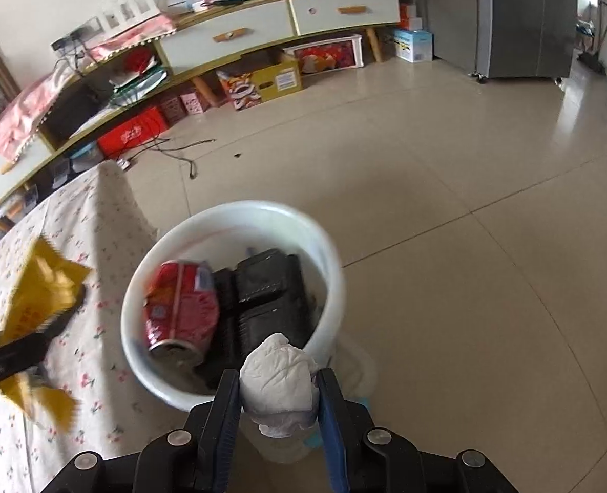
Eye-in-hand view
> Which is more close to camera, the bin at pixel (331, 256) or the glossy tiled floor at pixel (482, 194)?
bin
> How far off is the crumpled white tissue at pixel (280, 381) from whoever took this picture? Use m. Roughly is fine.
0.10
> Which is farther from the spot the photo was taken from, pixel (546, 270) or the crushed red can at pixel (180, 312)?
pixel (546, 270)
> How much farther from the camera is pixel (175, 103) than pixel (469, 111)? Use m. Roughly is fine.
0.20
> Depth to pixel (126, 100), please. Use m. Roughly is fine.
0.91
